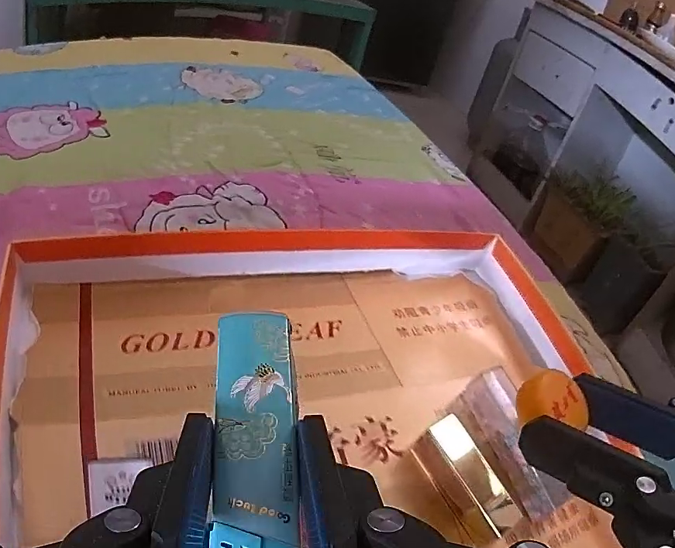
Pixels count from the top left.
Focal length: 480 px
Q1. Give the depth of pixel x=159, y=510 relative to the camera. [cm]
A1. 7.5 cm.

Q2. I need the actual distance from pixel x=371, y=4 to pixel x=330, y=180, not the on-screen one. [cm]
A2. 192.2 cm.

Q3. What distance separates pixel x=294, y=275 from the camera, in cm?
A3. 27.1 cm.

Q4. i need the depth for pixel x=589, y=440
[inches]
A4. 5.1 in.

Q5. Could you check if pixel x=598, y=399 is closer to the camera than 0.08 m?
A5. No.

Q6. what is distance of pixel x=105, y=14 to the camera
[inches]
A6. 53.9 in.

